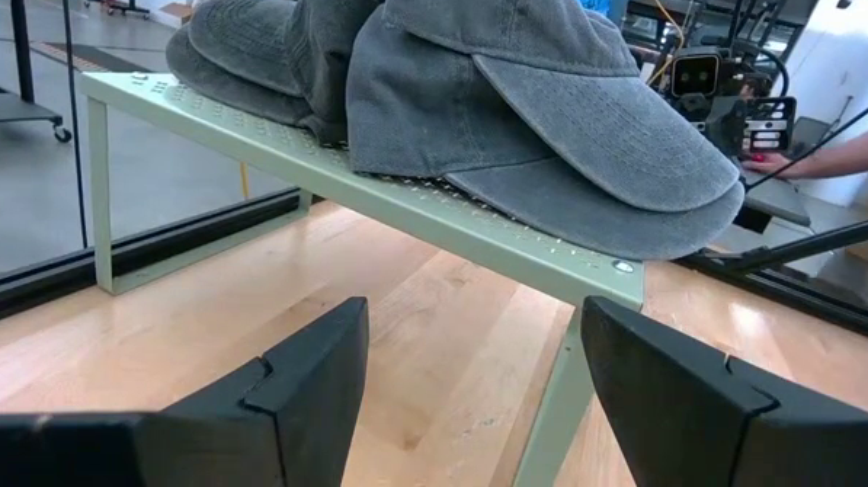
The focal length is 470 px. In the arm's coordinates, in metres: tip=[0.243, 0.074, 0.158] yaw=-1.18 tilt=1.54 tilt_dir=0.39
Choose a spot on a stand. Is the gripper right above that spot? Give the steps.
Stand: pixel (543, 263)
Where the gripper would land: below the picture
Error right in the picture ~ 0.040 m
Error up in the picture ~ 0.078 m
Picture right, in the arm's axes = (cos(yaw), sin(yaw)) = (cos(-1.18), sin(-1.18)) = (0.381, -0.925)
Picture up, in the arm's axes = (-sin(yaw), cos(yaw)) = (0.925, 0.381)
Move = error right * picture right + error up * picture up = 0.040 * (0.381, -0.925) + 0.078 * (0.925, 0.381) = (0.087, -0.007) m
New position = tip + move = (0.243, 0.074) + (0.087, -0.007) = (0.330, 0.067) m
Length of the move = sqrt(0.087**2 + (-0.007)**2) = 0.087 m
Lined up (within 0.02 m)? 0.087 >= 0.02, so no
